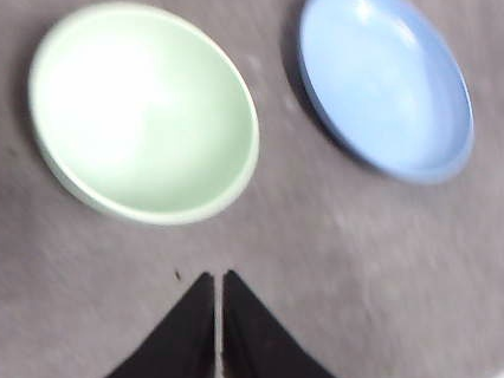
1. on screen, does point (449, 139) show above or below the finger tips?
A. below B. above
B
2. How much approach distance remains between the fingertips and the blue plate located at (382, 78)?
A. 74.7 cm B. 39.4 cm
B
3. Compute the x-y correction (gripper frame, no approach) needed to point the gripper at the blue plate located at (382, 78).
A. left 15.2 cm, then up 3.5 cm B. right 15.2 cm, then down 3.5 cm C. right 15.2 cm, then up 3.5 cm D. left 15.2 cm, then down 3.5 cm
B
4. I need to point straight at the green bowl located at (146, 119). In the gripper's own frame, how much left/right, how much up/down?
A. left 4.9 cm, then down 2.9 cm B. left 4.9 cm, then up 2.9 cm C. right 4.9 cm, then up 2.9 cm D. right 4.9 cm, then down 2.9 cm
A
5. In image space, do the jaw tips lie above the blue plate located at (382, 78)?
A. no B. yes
A
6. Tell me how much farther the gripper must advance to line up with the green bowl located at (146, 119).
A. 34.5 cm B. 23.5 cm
B
